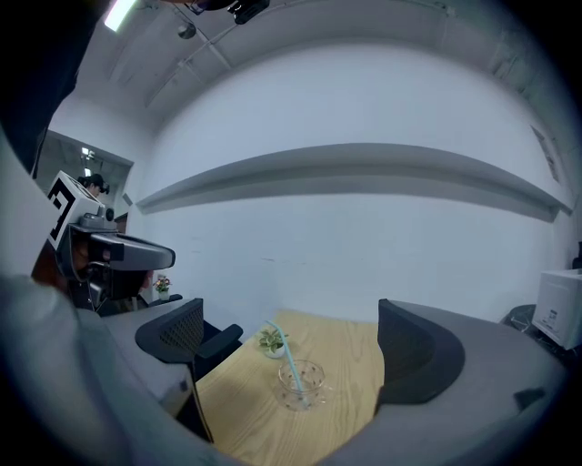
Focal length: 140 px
The plant @ [271, 343] vs the spot at [255, 235]: is the first one farther from the camera?
(A) No
(B) Yes
A
the tabletop @ [346, 341] further than 0.2 m from cam
(A) No
(B) Yes
B
Can you measure the plant @ [271, 343] to the tabletop @ [346, 341]?
(A) 0.28 m
(B) 0.15 m
A
At what distance from the camera does the spot at [277, 182] appear?
(A) 0.44 m
(B) 0.72 m
B
Looking at this photo, is the spot at [182, 210] farther from the camera than the spot at [315, 281]?
(A) No
(B) Yes
B
Find the distance between the spot at [353, 304] and the spot at [289, 207].
(A) 0.39 m
(B) 0.27 m
(C) 0.55 m
(D) 0.19 m
C
Estimate the true distance between the spot at [277, 182] and the spot at [231, 327].
(A) 0.77 m
(B) 0.24 m
(C) 0.52 m
(D) 0.35 m
A
depth check: the spot at [353, 304] vs the spot at [289, 207], which is farther
(A) the spot at [289, 207]
(B) the spot at [353, 304]
A
